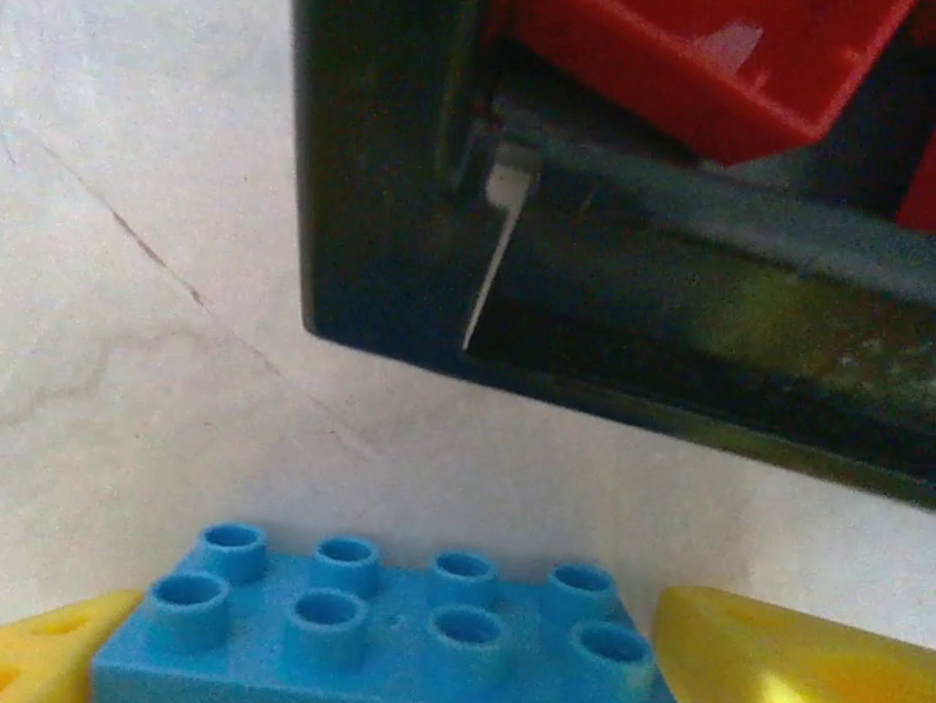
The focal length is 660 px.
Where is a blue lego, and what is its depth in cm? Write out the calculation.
Location: (333, 660)
Endpoints: (104, 648), (650, 648)
Size in the image = 650 − 104 = 546 px
Actual size ≈ 6.0 cm
Depth = focal length × actual size ÷ size in the image = 660 × 6.0 ÷ 546 = 7.3 cm
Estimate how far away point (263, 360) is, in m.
0.094
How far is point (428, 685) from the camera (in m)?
0.069
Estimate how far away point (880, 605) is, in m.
0.094
